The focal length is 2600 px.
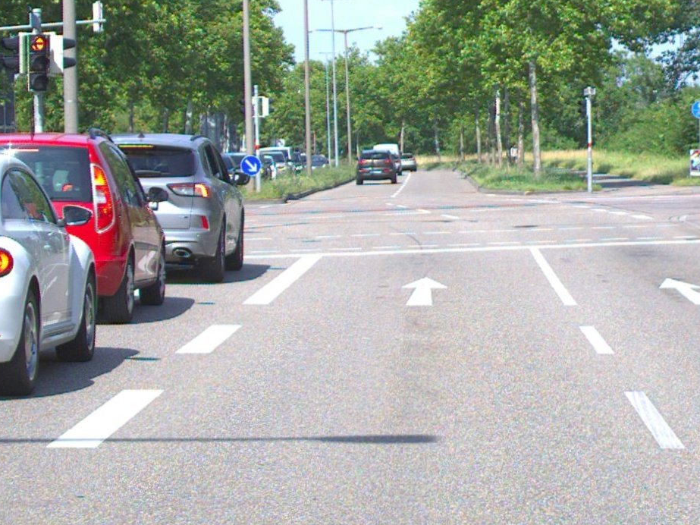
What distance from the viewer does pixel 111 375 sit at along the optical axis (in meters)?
17.2

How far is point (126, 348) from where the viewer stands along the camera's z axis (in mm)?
19128

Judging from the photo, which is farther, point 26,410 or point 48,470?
point 26,410

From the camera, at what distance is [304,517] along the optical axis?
10840 millimetres

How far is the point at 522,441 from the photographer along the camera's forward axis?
43.9 feet

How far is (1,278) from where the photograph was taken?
50.4 ft

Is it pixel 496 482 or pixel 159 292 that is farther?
pixel 159 292

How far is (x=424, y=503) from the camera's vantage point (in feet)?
36.3

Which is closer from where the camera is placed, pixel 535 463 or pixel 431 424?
pixel 535 463

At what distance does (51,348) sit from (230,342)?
4.14 metres

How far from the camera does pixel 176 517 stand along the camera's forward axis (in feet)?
35.4

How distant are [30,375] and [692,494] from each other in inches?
219

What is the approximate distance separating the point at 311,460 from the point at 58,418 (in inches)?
95.7

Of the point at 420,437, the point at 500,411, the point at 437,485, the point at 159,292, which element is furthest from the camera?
the point at 159,292

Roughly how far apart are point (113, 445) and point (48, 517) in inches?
96.3

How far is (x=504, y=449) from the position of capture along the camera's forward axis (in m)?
13.0

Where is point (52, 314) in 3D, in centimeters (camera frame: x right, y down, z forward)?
(-182, 31, 1604)

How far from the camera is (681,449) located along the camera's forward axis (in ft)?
42.6

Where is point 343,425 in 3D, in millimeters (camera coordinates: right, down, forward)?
(-35, 879, 14213)

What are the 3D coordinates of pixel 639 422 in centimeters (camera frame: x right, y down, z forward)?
(160, 88, 1429)

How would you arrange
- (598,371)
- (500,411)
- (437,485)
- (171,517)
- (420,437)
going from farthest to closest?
1. (598,371)
2. (500,411)
3. (420,437)
4. (437,485)
5. (171,517)

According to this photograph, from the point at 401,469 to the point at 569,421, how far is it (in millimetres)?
2302

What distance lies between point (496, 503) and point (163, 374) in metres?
6.37
